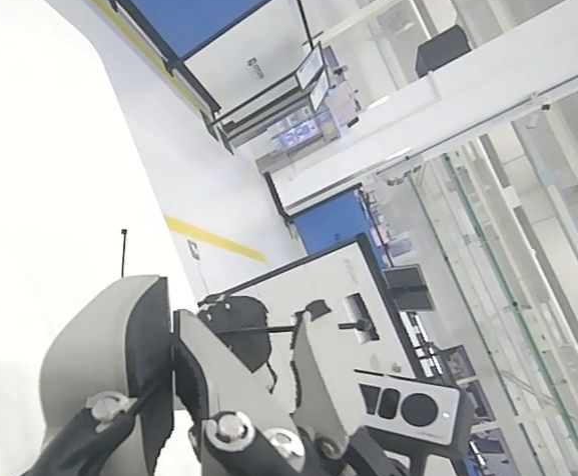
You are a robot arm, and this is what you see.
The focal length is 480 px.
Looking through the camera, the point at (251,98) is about 3.53 metres away.
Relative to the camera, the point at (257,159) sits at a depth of 4.20 metres.
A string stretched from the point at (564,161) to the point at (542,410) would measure 2.12 metres.
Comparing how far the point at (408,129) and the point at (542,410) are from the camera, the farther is the point at (542,410).
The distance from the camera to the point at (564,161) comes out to 4.30 metres.
